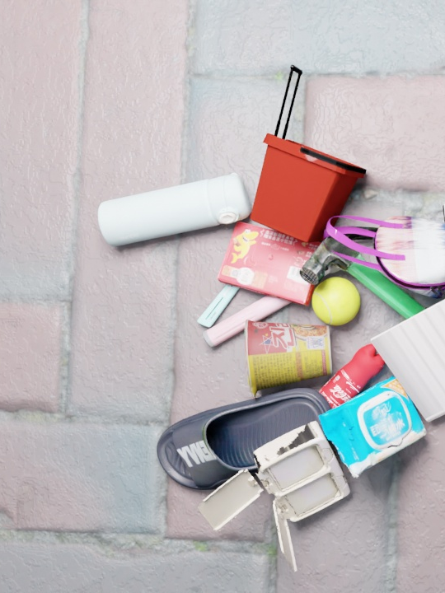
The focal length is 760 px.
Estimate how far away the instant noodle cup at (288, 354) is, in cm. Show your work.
Edges: (247, 358), (330, 358)
Physical span ≈ 11.3 cm
Span in pixels = 330 - 247 = 83 px
Depth = focal length · physical span / span in pixels = 760 · 11.3 / 83 = 103.5 cm
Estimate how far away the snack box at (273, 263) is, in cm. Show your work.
Edges: (222, 261), (312, 289)
Physical span ≈ 13.0 cm
Span in pixels = √((312 - 222)² + (289 - 261)²) = 94 px
Depth = focal length · physical span / span in pixels = 760 · 13.0 / 94 = 105.1 cm
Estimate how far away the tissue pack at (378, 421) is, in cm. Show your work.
Edges: (335, 448), (412, 401)
Physical span ≈ 11.8 cm
Span in pixels = √((412 - 335)² + (448 - 401)²) = 90 px
Depth = focal length · physical span / span in pixels = 760 · 11.8 / 90 = 99.6 cm
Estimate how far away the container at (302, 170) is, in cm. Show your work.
Edges: (302, 74), (249, 217)
Physical span ≈ 20.0 cm
Span in pixels = √((302 - 249)² + (217 - 74)²) = 153 px
Depth = focal length · physical span / span in pixels = 760 · 20.0 / 153 = 99.3 cm
